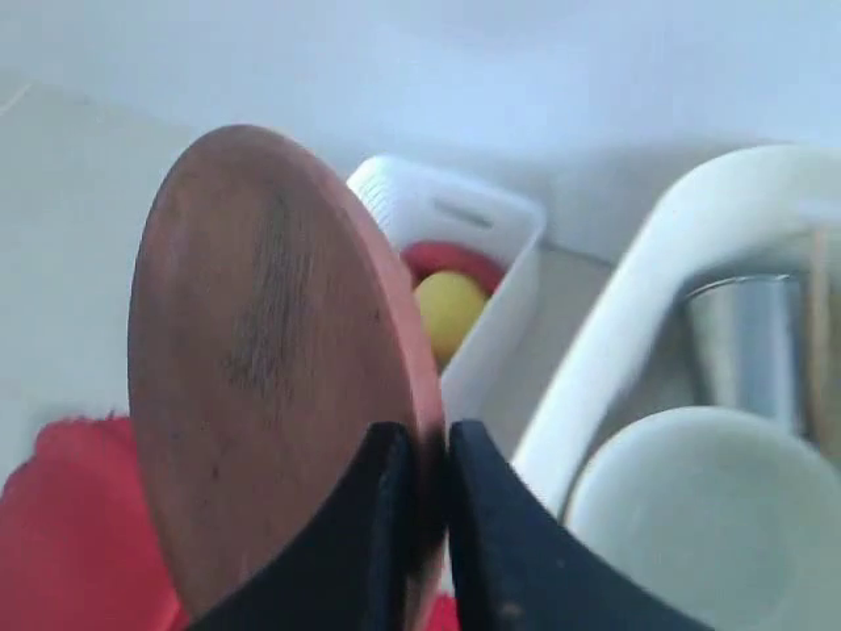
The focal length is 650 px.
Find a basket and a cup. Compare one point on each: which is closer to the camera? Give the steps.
Basket: pixel (418, 203), depth ≈ 47.3 cm
Cup: pixel (745, 318), depth ≈ 34.2 cm
Comparison: 34.2 < 47.3
Answer: cup
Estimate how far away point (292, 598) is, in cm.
6.6
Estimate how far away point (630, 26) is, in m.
0.295
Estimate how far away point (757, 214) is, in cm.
33.6
